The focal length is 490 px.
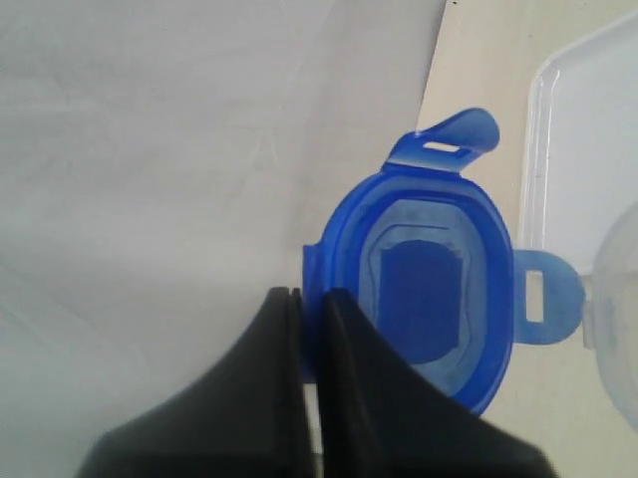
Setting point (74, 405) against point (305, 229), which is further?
point (305, 229)

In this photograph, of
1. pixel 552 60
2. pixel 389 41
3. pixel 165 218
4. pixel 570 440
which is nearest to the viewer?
pixel 570 440

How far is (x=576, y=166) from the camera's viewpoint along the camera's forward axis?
373mm

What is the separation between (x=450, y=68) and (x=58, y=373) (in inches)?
20.39

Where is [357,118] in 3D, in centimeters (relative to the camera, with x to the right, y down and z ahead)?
(4.8, -11.6, 57.7)

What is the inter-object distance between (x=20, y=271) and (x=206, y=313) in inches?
6.79

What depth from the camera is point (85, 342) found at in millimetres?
464

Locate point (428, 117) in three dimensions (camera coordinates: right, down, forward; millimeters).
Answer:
(133, -119, 588)

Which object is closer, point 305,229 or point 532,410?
point 532,410

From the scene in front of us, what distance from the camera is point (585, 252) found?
0.346 meters

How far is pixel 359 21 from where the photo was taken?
57.8cm

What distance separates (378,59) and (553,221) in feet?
0.998

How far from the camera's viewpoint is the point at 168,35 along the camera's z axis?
1.606ft

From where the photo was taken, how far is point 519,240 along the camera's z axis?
0.394m

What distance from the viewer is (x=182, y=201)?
498 millimetres

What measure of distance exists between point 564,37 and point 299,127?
0.876 ft

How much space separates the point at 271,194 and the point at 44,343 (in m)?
0.256

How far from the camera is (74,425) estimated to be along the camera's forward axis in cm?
46.1

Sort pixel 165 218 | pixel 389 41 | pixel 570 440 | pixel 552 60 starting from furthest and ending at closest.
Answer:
pixel 389 41
pixel 165 218
pixel 552 60
pixel 570 440

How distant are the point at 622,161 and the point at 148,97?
1.339 ft

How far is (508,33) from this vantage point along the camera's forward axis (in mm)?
492

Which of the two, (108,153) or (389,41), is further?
(389,41)

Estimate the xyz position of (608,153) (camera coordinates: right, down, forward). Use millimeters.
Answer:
(207, -45, 351)
